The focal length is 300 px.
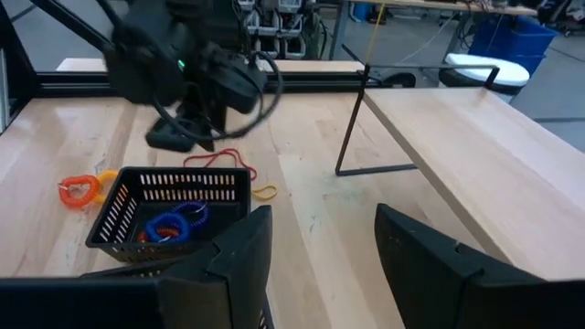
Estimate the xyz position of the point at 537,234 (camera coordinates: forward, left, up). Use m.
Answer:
(0.222, -0.185, -0.052)

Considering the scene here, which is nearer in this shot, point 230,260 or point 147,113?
point 230,260

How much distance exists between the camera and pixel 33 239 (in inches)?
13.02

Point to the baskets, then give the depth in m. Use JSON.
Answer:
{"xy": [169, 215], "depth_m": 0.351}

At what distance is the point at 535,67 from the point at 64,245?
140.38 inches

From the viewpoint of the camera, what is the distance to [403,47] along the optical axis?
3222 millimetres

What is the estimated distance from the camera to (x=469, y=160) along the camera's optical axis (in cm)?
28.5

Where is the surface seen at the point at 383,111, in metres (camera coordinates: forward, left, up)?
(0.340, -0.103, 0.062)

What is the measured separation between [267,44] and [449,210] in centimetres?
202.9

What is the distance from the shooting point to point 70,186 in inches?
15.10

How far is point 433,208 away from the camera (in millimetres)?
437

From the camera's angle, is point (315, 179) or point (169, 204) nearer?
point (169, 204)

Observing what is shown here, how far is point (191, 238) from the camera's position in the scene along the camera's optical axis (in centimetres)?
35.2

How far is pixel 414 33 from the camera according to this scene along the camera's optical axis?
11.977ft

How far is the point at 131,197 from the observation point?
0.361m

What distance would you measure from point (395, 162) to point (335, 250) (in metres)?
0.223

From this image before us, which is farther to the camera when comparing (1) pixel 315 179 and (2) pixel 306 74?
(2) pixel 306 74

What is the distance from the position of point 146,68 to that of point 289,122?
349 mm
